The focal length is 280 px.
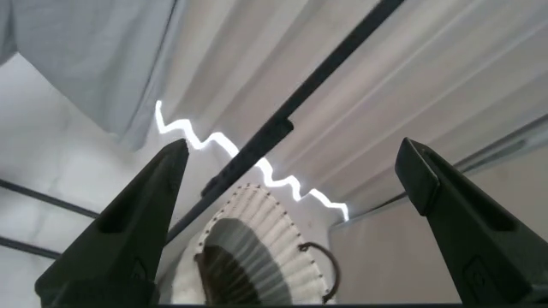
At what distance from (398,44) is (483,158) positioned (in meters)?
0.705

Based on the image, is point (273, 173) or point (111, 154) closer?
point (111, 154)

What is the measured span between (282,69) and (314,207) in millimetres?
853

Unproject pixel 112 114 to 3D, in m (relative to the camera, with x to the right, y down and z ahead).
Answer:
(-0.371, -0.091, 0.643)

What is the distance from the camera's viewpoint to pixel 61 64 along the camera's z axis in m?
0.489

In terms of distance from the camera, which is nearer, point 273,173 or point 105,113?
point 105,113

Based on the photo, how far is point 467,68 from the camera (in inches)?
39.00

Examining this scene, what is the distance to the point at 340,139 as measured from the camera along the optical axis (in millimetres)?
1281

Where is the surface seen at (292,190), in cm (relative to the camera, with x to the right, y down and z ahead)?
(10.9, 20.4, 154.9)

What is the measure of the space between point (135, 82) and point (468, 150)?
1354 millimetres

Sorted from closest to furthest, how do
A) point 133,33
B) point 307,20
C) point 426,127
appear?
1. point 133,33
2. point 307,20
3. point 426,127

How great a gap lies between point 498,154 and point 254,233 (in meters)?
1.098

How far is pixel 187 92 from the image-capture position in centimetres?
110.5

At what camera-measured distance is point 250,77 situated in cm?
105.9

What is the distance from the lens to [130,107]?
0.643m

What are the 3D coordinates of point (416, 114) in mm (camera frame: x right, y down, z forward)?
(587, -161, 1136)

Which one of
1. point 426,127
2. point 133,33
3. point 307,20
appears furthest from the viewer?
point 426,127

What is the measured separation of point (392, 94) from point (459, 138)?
1.303ft

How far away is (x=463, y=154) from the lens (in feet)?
4.163

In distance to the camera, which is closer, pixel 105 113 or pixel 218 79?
pixel 105 113

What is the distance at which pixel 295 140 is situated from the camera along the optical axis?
1332mm

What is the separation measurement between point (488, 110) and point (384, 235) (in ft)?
2.263

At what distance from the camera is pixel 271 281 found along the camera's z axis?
0.849m
